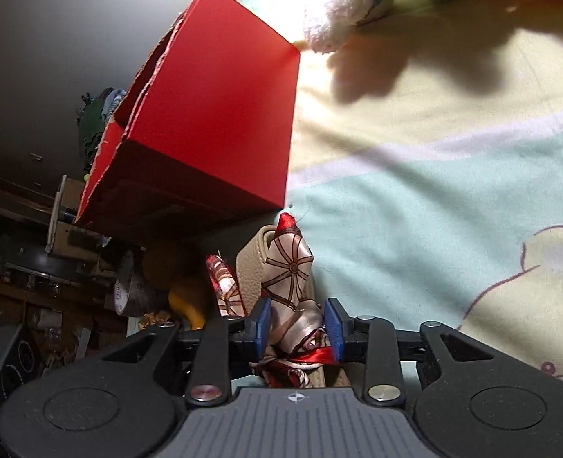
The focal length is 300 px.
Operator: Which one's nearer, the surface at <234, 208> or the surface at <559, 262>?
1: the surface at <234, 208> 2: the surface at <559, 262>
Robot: 2
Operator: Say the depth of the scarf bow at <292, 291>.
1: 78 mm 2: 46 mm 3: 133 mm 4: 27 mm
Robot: 3
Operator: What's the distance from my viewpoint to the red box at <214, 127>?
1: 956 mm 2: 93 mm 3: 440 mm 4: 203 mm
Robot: 4
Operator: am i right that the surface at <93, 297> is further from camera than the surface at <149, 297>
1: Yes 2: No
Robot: 1
